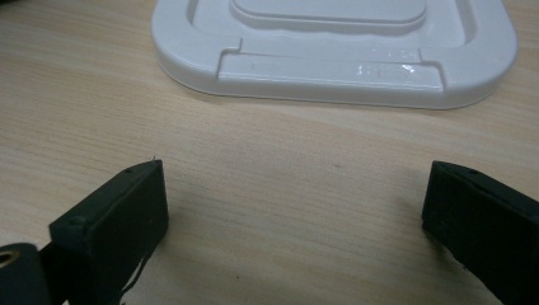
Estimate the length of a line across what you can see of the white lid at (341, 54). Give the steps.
Real size: about 15.5 cm
Opposite edges: (158, 54), (515, 54)
Size in pixels = 515 - 158 = 357 px
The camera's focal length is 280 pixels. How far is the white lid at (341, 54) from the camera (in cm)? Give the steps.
Depth = focal length * real size / size in pixels = 280 * 15.5 / 357 = 12.2 cm
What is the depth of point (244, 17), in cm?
13.2
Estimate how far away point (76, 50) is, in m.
0.138
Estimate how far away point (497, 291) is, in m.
0.067
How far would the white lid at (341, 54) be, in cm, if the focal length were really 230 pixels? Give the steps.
Depth = focal length * real size / size in pixels = 230 * 15.5 / 357 = 10.0 cm
